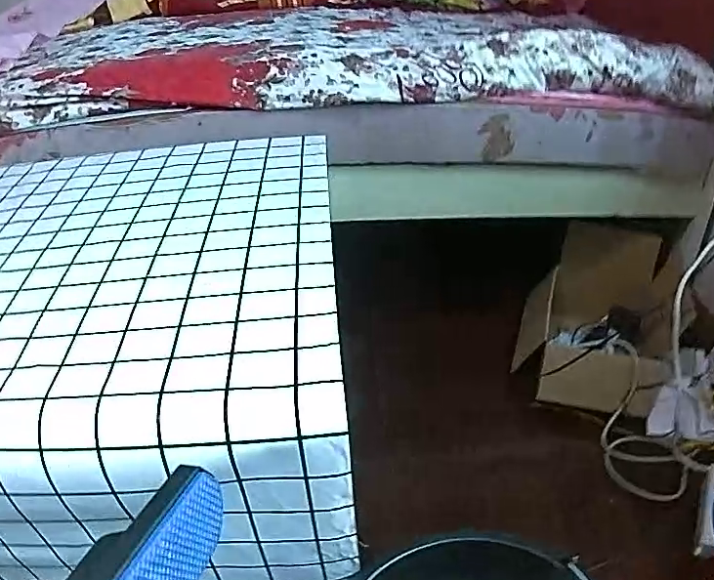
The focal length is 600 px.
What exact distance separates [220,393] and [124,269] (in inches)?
8.23

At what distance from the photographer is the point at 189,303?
0.473 meters

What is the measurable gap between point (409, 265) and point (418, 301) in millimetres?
139

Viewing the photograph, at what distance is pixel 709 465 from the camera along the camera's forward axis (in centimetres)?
79.3

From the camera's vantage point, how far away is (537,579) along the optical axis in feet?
1.605

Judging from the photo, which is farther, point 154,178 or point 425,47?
point 425,47

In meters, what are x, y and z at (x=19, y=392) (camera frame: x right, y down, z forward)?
(-0.252, 0.072, 0.387)

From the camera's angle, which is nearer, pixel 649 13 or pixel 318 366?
pixel 318 366

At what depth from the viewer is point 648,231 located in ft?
3.451

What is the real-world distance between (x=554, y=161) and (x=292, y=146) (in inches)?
17.17

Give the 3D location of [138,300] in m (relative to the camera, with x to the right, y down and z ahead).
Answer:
(-0.185, 0.008, 0.480)

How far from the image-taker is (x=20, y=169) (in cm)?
77.4

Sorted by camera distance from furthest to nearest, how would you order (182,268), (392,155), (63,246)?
1. (392,155)
2. (63,246)
3. (182,268)

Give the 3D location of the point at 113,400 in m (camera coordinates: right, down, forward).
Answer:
(-0.166, 0.072, 0.377)

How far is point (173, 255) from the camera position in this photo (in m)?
0.543

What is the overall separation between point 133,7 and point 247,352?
1.446 meters

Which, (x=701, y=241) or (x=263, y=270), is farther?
(x=701, y=241)

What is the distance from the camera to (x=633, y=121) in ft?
2.919

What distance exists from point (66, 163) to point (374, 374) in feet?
2.022

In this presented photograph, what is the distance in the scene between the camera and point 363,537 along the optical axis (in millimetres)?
766

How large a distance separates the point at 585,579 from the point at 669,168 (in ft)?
2.559

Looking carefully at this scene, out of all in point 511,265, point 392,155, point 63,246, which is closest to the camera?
point 63,246

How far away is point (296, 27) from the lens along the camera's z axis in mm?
1150
